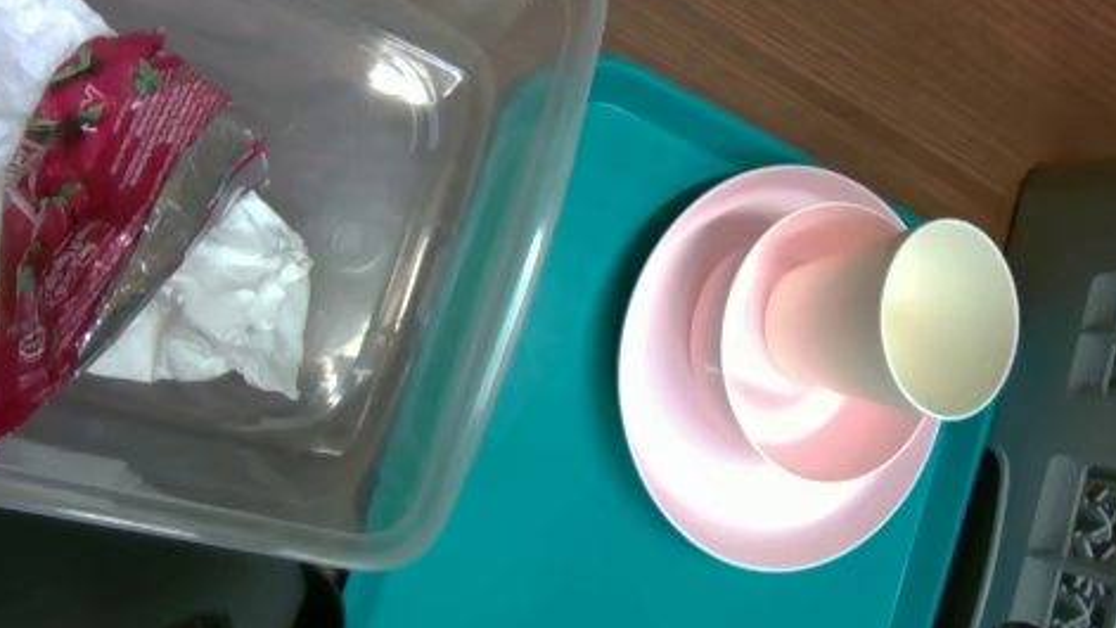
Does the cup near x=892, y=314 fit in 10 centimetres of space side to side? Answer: Yes.
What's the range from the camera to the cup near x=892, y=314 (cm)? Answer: 29.8
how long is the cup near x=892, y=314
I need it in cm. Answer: 9.7
